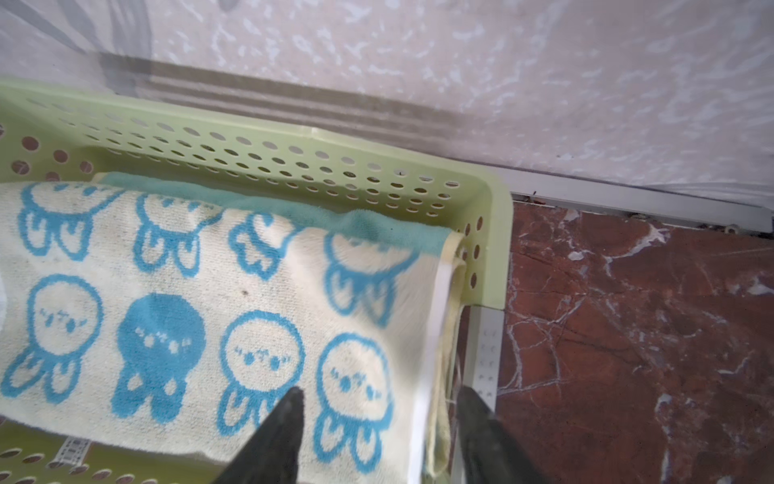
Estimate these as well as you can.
Prompt: Which way should the camera turn, right or left, for the blue bunny towel seen at (178, 306) to still be visible after whatever is at the centre of the current view has left the frame?
Response: left

Prompt: Which side of the image centre is crowded by the blue bunny towel seen at (178, 306), right or left?
Response: left

